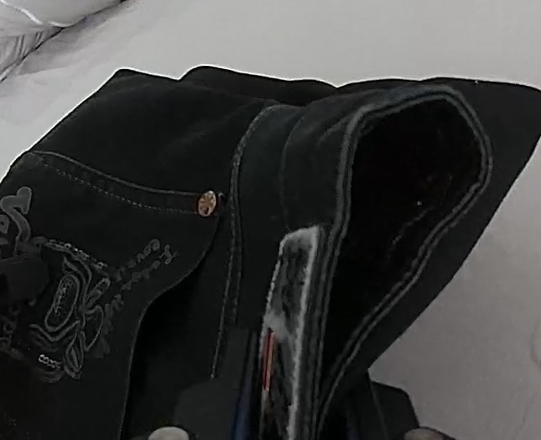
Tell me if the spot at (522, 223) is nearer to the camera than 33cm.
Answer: Yes.
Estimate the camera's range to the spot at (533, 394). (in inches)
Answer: 7.8in.
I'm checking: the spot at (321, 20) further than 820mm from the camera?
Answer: No.
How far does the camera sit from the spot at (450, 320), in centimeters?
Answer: 23.9cm.
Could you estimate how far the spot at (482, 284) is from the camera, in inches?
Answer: 9.5in.
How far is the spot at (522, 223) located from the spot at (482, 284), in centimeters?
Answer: 4.2cm.
